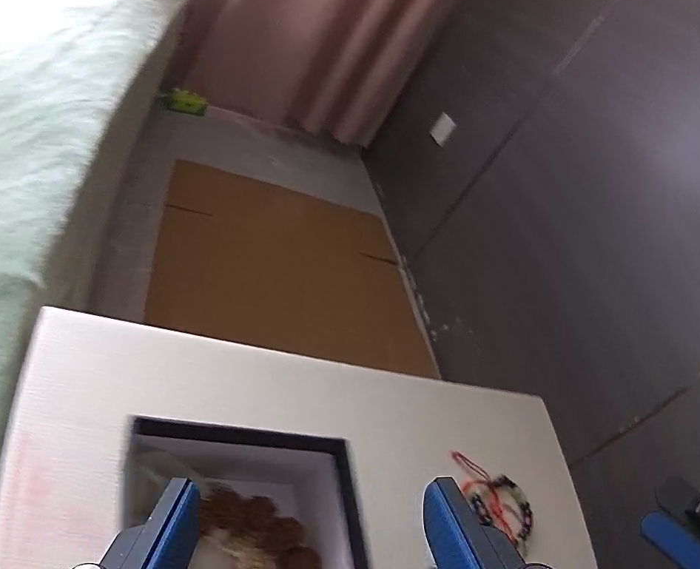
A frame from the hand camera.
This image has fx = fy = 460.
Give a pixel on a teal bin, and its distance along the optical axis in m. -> no teal bin visible
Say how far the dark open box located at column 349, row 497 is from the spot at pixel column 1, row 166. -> roughly 0.374 metres
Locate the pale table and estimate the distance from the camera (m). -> column 85, row 386, 0.211 metres
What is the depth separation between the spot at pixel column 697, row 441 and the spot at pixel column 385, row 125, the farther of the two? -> roughly 1.124 metres
